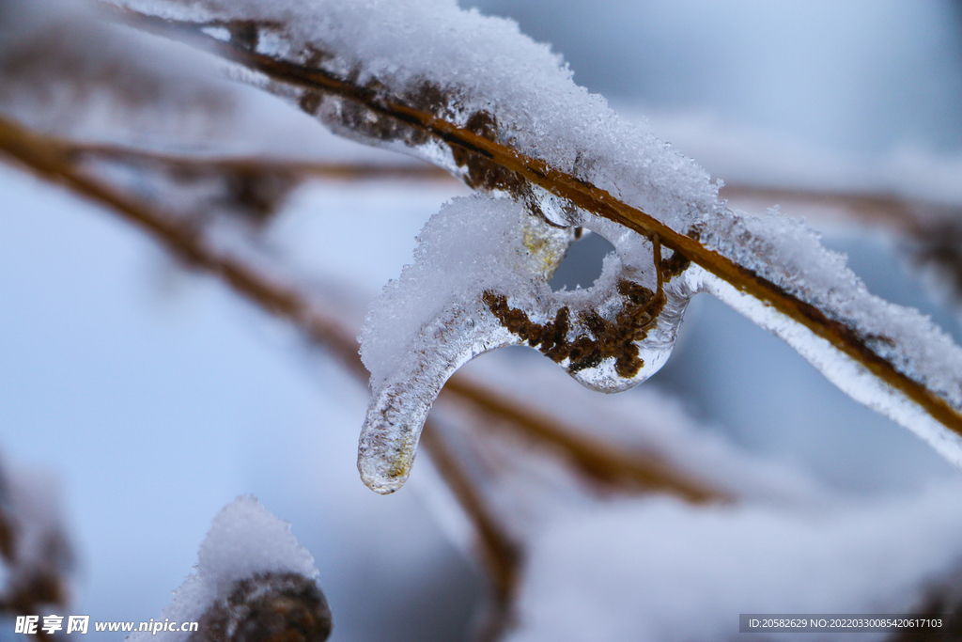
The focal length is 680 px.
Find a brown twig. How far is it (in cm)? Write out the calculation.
Position in the image: (589, 449)
Edges: (444, 386), (733, 498)
Apparent size = sqrt((733 - 444)**2 + (498 - 386)**2) = 310 px
Real size ~ 3.5 cm
Depth = focal length * real size / apparent size = 680 * 3.5 / 310 = 7.7 cm
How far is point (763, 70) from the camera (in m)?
0.104
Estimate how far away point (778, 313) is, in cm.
3.1
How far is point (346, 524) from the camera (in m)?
0.091
